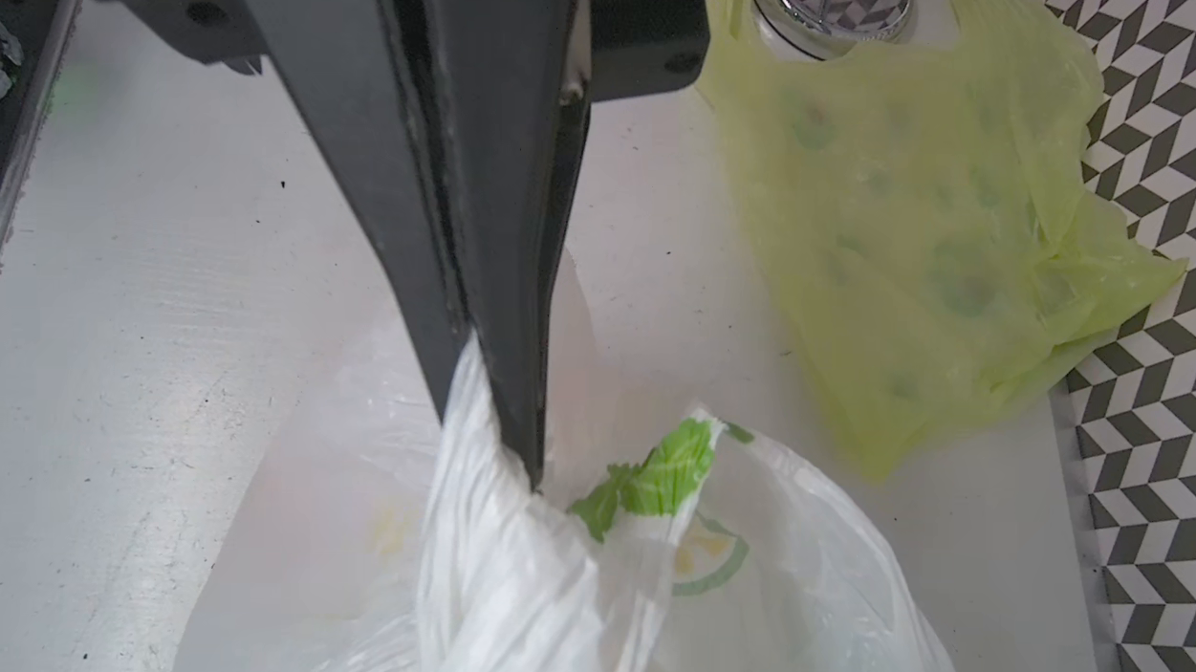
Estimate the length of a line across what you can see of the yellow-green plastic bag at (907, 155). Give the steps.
Physical size ≈ 28.4 cm
Endpoints: (742, 226), (1100, 74)
Apparent size = √((1100 - 742)² + (226 - 74)²) = 389 px
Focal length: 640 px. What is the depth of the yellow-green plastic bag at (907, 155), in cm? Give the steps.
Distance = focal length × physical size / apparent size = 640 × 28.4 / 389 = 46.7 cm
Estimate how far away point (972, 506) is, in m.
0.455
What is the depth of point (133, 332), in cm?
37.4
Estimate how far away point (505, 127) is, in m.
0.086
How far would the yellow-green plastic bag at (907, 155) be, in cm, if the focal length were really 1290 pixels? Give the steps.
Distance = focal length × physical size / apparent size = 1290 × 28.4 / 389 = 94.2 cm
